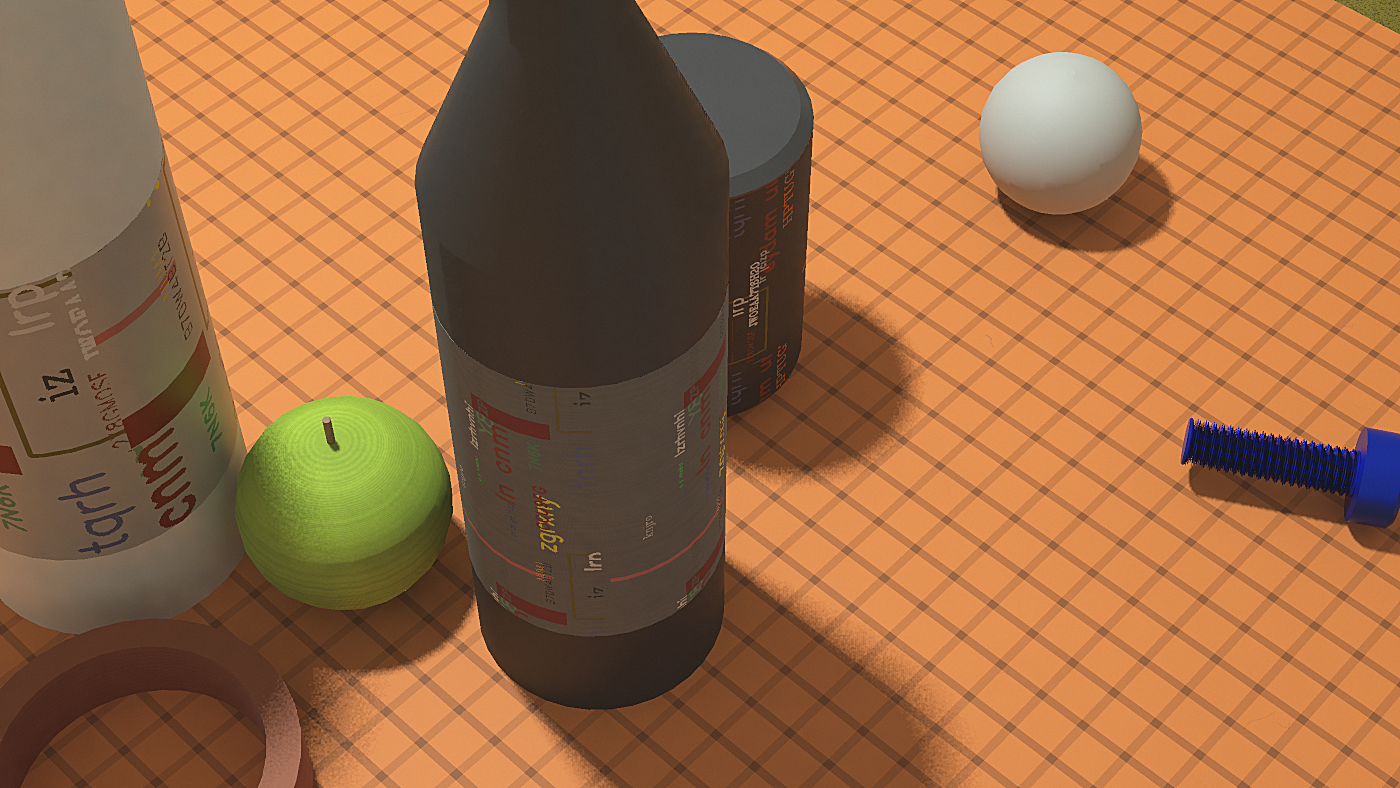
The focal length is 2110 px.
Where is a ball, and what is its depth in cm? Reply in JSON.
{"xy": [1060, 133], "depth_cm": 71.7}
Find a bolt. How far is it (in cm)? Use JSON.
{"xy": [1309, 465], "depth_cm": 66.2}
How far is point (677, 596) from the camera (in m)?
0.598
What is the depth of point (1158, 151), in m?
0.780
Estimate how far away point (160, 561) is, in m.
0.629
